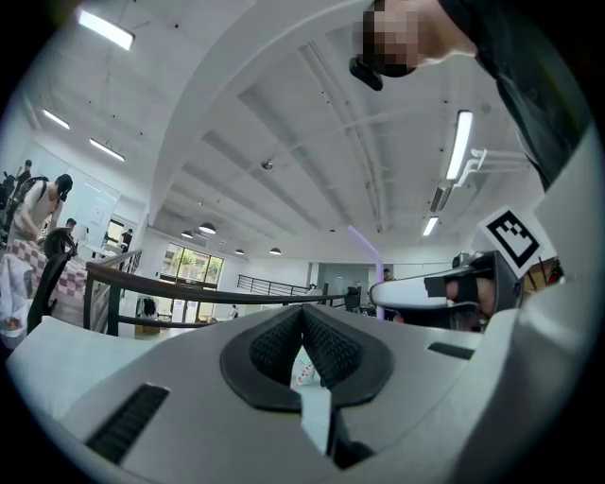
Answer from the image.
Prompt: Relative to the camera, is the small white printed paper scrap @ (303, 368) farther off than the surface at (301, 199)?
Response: no

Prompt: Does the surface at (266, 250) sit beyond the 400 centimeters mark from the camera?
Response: yes

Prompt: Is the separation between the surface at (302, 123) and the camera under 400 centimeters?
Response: yes

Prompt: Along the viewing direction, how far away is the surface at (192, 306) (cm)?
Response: 598.0 centimeters from the camera.

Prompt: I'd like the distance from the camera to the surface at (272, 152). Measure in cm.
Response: It's about 272.9 centimeters away.

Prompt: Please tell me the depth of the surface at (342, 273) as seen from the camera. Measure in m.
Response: Estimated at 5.956 meters.

